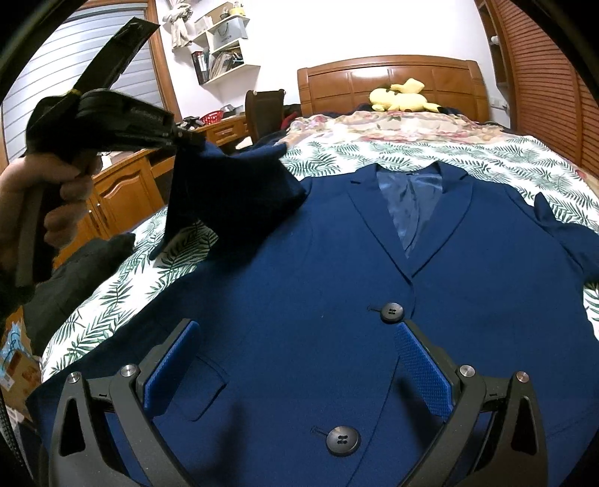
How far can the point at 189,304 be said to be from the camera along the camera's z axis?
243mm

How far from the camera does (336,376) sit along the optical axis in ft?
0.479

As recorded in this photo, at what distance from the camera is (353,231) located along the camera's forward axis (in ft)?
0.979

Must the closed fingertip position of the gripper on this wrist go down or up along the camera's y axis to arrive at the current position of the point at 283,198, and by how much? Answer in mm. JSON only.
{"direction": "up", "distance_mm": 121}

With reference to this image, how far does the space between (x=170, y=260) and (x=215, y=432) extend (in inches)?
12.01

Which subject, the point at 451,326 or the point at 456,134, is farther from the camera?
the point at 456,134

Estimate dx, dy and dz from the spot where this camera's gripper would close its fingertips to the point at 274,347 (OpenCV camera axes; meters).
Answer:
(-0.018, 0.040, 0.049)

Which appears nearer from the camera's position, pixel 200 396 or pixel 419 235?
pixel 200 396

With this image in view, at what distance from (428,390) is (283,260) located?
0.222m

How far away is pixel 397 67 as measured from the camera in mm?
1118

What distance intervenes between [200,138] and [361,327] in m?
0.248

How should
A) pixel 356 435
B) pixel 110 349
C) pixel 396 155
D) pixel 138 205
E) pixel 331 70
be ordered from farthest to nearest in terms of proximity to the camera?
pixel 331 70 > pixel 138 205 > pixel 396 155 > pixel 110 349 > pixel 356 435

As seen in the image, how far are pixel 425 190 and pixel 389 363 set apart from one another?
329mm

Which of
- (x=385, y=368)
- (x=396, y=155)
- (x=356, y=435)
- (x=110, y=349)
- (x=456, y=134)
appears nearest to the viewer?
(x=356, y=435)

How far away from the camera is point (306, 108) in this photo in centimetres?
155.6

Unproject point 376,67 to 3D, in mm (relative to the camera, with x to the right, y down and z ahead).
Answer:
(583, -1358, 1188)

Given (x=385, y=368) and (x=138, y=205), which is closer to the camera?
(x=385, y=368)

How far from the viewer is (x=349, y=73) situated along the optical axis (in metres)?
1.296

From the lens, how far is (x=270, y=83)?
162.1cm

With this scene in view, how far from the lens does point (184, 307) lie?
239mm

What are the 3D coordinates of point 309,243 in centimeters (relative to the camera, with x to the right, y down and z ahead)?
(1.7, -1.5, 29.5)

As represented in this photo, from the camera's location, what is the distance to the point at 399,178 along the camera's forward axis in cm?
41.6

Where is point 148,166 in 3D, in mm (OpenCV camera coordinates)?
(-804, -484, 1010)

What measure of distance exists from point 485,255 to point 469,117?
5.313 ft

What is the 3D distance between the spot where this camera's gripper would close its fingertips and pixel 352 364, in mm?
63

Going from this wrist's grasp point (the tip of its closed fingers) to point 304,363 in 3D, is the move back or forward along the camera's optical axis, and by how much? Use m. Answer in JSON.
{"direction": "forward", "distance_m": 0.032}

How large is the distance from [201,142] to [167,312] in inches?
7.78
